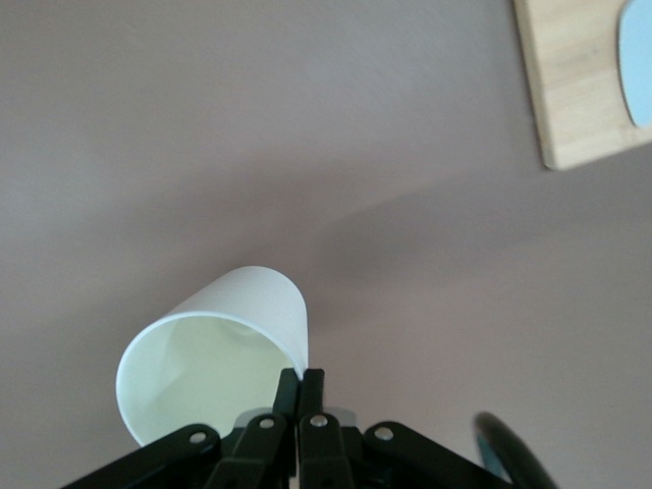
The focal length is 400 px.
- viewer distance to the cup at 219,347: 22.9 centimeters.
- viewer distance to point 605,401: 33.7 centimeters.
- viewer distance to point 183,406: 18.1 centimeters.
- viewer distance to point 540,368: 32.7 centimeters.
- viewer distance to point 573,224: 29.1 centimeters.
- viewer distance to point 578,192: 28.3 centimeters.
